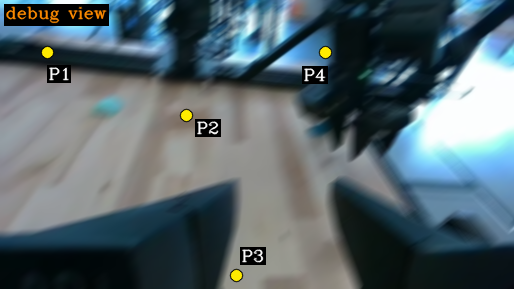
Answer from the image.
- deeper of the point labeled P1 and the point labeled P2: point labeled P1
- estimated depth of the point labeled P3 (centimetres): 27
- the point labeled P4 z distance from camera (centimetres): 360
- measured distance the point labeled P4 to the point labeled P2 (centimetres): 355
